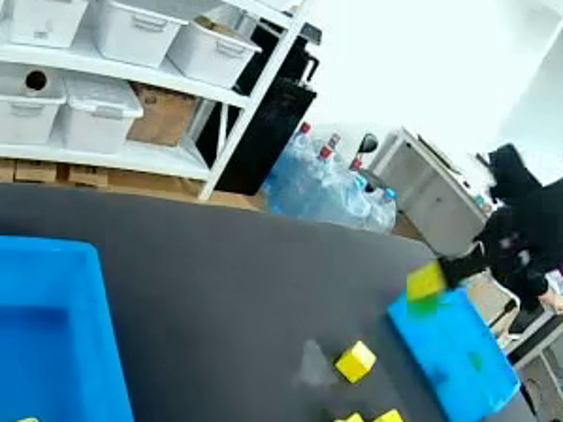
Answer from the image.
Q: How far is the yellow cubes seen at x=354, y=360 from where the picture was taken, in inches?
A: About 16.2 inches.
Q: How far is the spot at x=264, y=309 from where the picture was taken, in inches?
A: About 17.0 inches.
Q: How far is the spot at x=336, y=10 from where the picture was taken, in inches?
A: About 84.9 inches.
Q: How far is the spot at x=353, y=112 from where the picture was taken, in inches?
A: About 106.0 inches.
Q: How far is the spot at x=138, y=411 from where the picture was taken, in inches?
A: About 10.0 inches.
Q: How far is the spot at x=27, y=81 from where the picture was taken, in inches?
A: About 45.1 inches.
